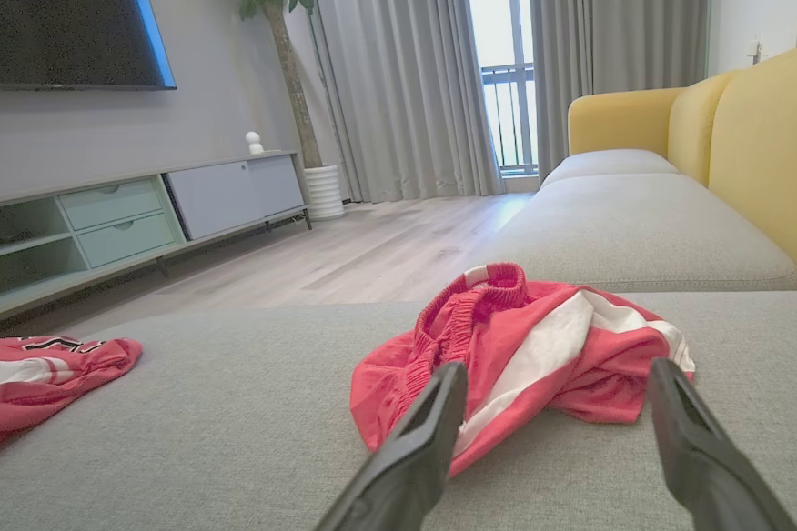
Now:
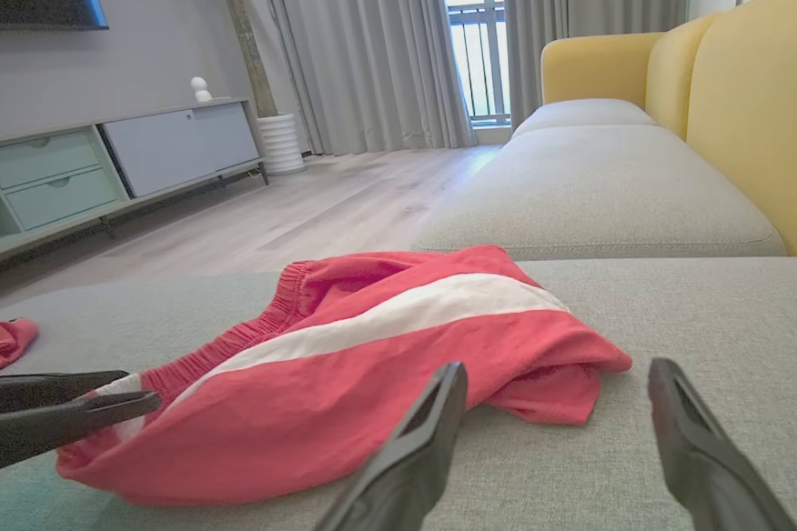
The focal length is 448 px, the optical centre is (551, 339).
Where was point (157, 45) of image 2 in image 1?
[218, 103]
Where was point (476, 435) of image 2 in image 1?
[541, 431]
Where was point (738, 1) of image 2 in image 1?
[755, 58]
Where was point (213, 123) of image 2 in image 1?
[264, 173]
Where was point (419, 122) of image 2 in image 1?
[452, 172]
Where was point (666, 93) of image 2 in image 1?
[688, 143]
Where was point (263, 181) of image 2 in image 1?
[306, 226]
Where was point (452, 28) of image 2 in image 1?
[485, 87]
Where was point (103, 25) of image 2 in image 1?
[171, 85]
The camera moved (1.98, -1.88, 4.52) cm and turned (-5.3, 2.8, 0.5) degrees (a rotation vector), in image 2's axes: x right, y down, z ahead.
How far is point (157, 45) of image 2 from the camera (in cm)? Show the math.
In image 1: (218, 103)
Lens distortion: too large to triangulate
Depth by eye ≈ 235.4 cm
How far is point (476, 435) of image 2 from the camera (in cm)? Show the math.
In image 1: (541, 431)
Lens distortion: small
Corrected for the turn = (541, 431) rotated by (5.3, -2.8, -0.5) degrees = (520, 389)
Disparity in y = 389 − 435 = -46 px
Pixels from centre = 389 − 339 = 50 px
Depth = (focal length × move down − pixels from centre × move ahead) / disparity = (448 × (-1.88) − 50 × 4.52) / (-46) = (-842.24 − 226) / (-46) = -1068.24 / (-46) = 23.2 cm
